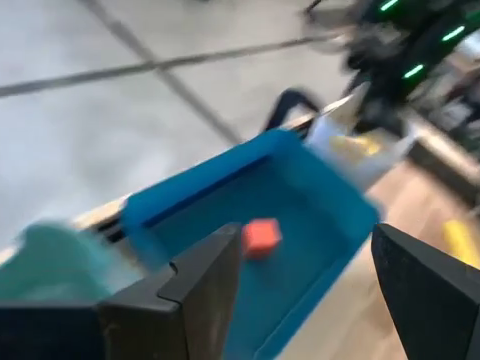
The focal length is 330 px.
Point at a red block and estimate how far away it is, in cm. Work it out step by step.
Pixel: (262, 234)
Opposite edges: (261, 219), (261, 257)
Span in pixels = 257 - 219 = 38 px
True span: about 4.3 cm
Depth = focal length * true span / span in pixels = 330 * 4.3 / 38 = 37.3 cm
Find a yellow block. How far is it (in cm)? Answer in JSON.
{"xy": [464, 251], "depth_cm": 50.7}
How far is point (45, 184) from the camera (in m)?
1.206
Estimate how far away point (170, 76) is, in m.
1.942
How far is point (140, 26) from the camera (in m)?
2.183
